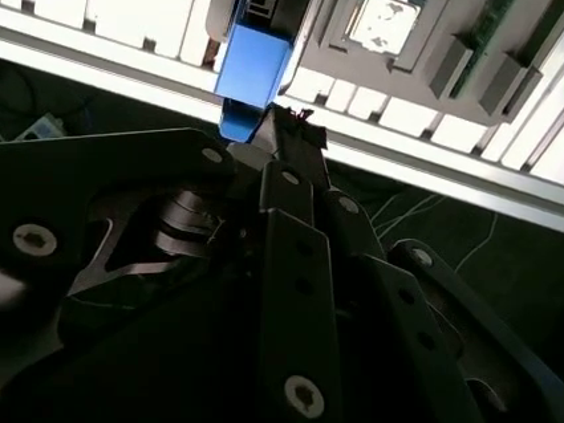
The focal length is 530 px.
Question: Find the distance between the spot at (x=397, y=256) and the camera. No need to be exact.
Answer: I'd estimate 5 inches.

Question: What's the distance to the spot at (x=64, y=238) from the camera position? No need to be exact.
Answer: Roughly 3 inches from the viewpoint.

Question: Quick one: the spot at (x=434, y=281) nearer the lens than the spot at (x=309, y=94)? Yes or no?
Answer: Yes

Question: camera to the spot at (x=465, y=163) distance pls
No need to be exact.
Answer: That's 15 inches.

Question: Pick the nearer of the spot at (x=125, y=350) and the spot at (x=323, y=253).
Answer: The spot at (x=125, y=350) sits closer.

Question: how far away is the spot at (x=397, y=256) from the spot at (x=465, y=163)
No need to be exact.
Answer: My estimate is 11 inches.

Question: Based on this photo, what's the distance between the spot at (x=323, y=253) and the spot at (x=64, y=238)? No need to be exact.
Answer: Around 2 inches, point to point.

